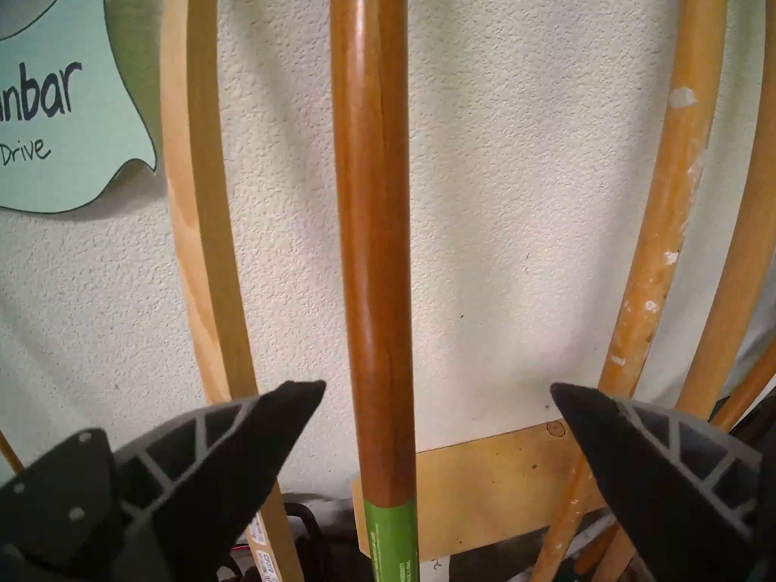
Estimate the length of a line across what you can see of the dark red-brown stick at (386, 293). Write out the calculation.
True size: about 2.9 cm
Edges: (344, 294), (410, 293)
Apparent size = sqrt((410 - 344)^2 + (294 - 293)^2) = 66 px
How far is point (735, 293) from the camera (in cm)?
23.7
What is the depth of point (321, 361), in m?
0.354
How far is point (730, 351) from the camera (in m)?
0.252
